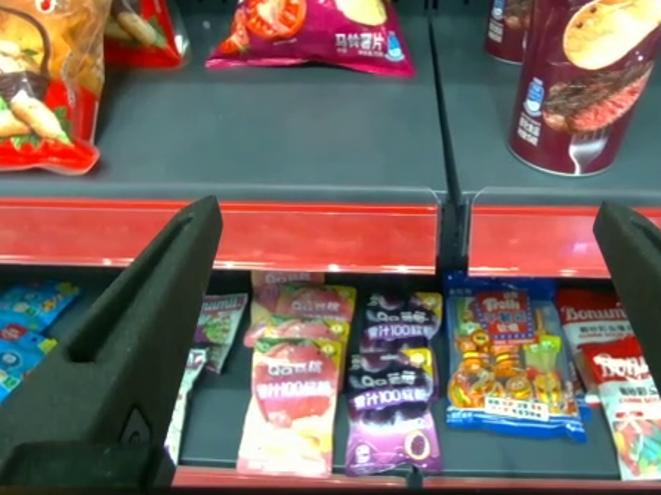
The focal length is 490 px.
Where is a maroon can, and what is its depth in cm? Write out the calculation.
Location: (607, 2)
Endpoints: (526, 50), (650, 73)
Span in pixels = √((650 - 526)² + (73 - 50)²) = 126 px
True span ≈ 6.3 cm
Depth = focal length × true span / span in pixels = 490 × 6.3 / 126 = 24.5 cm
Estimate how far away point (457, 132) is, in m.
0.310
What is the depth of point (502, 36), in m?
0.378
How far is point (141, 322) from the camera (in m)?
0.084
